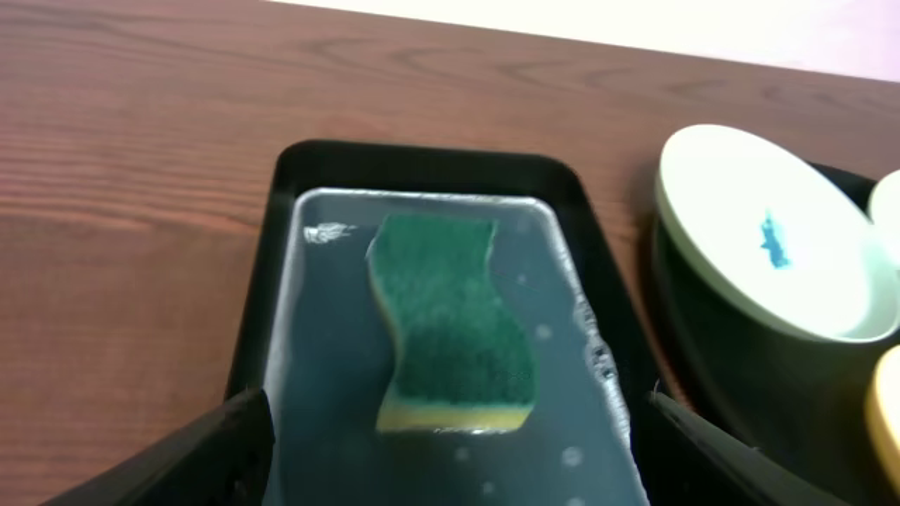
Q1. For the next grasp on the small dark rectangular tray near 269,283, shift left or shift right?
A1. Going by the photo, left.

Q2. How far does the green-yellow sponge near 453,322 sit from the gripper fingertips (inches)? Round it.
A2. My estimate: 5 inches.

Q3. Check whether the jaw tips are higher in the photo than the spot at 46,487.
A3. Yes.

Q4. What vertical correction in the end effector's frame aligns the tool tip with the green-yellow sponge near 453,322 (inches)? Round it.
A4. The gripper should go 2 inches down.

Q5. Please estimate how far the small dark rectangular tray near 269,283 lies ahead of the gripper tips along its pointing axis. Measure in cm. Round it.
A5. Around 14 centimetres forward.

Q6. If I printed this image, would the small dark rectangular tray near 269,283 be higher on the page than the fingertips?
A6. Yes.

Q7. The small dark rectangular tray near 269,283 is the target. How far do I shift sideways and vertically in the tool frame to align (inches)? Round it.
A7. You'd move 4 inches left and 2 inches down.

